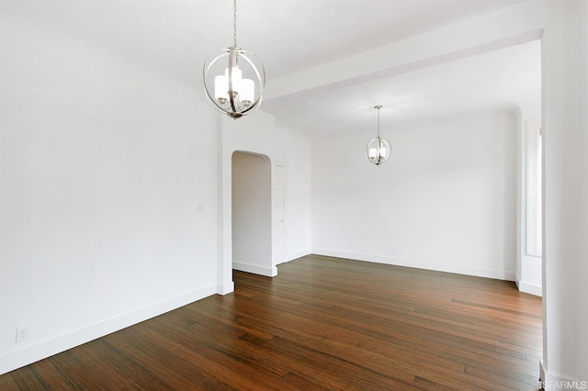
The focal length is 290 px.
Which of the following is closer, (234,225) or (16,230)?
(16,230)

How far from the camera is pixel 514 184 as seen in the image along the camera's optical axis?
16.0 ft

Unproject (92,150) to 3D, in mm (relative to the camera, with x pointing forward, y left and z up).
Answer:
(2924, 2018, 455)

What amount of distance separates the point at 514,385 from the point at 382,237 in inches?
155

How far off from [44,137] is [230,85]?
200cm

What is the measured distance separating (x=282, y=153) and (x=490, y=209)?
13.0 feet

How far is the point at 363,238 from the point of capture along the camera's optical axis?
6340 mm

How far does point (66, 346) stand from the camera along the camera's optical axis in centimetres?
272

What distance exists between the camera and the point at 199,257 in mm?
4062

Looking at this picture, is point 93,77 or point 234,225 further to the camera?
point 234,225

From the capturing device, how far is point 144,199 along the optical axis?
11.1 feet

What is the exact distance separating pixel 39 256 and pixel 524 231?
235 inches

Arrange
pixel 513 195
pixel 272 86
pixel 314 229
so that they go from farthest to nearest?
pixel 314 229 > pixel 513 195 > pixel 272 86

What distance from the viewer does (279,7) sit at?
2273mm

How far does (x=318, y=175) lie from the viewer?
22.9ft

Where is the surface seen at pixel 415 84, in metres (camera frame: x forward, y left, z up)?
(3.75, -1.56, 1.42)

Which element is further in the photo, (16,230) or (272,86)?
(272,86)

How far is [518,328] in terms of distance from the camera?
3152 millimetres

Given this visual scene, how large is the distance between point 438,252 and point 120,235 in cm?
519

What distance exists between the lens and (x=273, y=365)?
8.06 ft

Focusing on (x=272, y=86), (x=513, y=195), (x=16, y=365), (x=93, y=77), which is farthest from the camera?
(x=513, y=195)

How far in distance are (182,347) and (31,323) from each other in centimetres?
128

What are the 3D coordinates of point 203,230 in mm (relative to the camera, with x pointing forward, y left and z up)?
(4098, 1269, -496)
